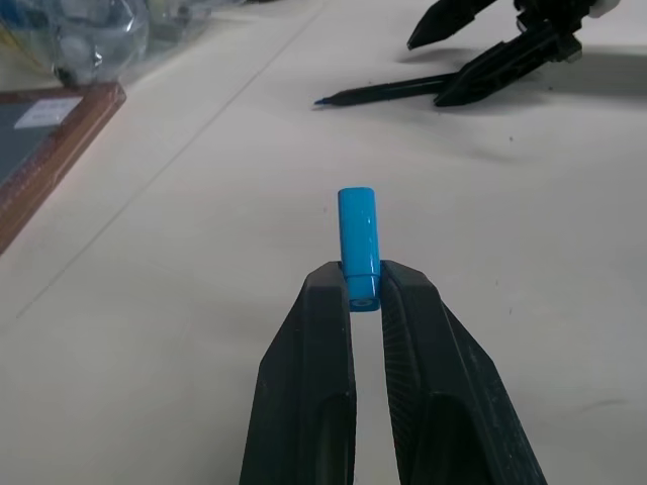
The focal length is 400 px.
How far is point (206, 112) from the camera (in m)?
0.297
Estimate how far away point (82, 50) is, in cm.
32.6
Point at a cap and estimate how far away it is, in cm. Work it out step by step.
Location: (359, 244)
Edges: (356, 187), (363, 311)
Size in the image = √((363 − 356)² + (311 − 187)²) = 124 px
Real size ≈ 3.3 cm
Depth = focal length × real size ÷ size in the image = 400 × 3.3 ÷ 124 = 10.6 cm
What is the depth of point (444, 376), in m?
0.061
